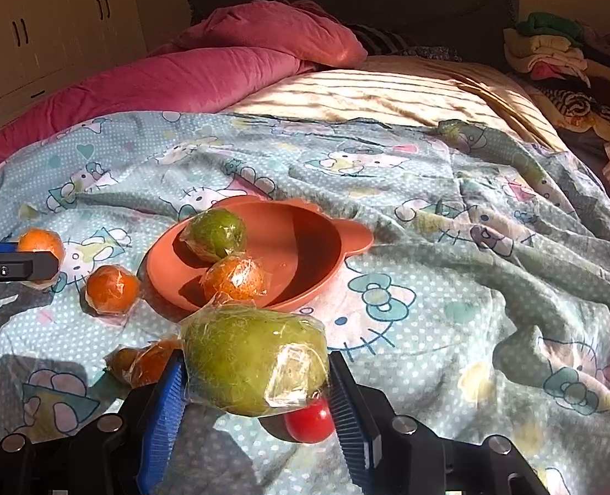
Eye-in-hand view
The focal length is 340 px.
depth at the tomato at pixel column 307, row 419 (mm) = 143
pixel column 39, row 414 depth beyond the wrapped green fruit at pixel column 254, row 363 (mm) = 54
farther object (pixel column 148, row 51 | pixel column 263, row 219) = pixel column 148, row 51
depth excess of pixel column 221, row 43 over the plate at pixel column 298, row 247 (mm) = 573
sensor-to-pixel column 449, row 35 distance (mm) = 1434
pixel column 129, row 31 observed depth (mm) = 2138
